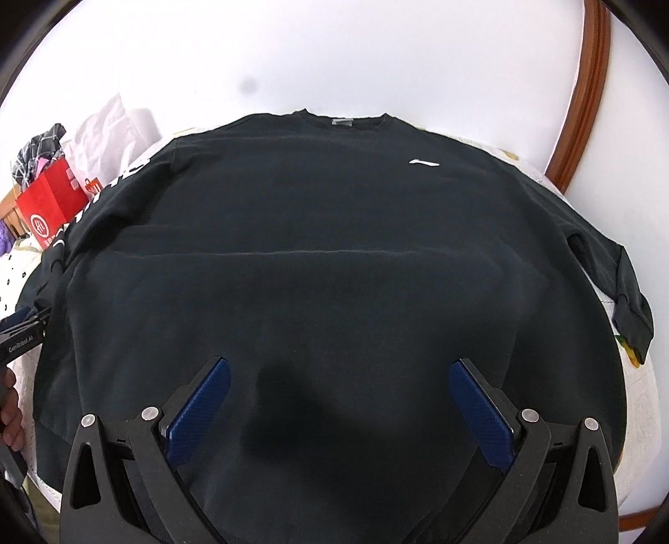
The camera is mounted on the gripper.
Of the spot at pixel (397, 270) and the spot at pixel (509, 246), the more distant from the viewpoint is the spot at pixel (509, 246).
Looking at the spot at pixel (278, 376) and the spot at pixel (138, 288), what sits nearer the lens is the spot at pixel (278, 376).
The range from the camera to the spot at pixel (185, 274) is 7 inches.
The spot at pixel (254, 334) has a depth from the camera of 6 inches.
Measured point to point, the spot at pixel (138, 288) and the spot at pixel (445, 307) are 10 inches apart.
